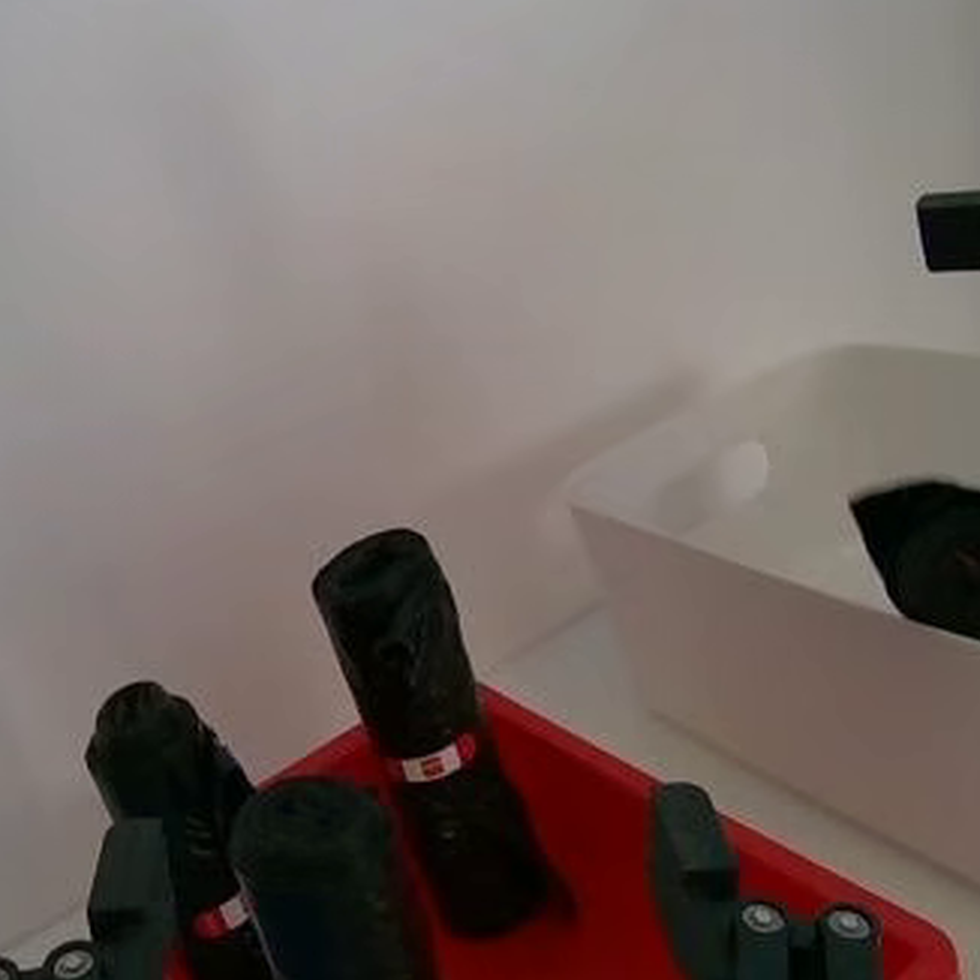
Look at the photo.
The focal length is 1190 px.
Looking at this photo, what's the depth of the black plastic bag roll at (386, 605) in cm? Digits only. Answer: 38.9
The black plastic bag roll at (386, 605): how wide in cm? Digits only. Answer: 3.8
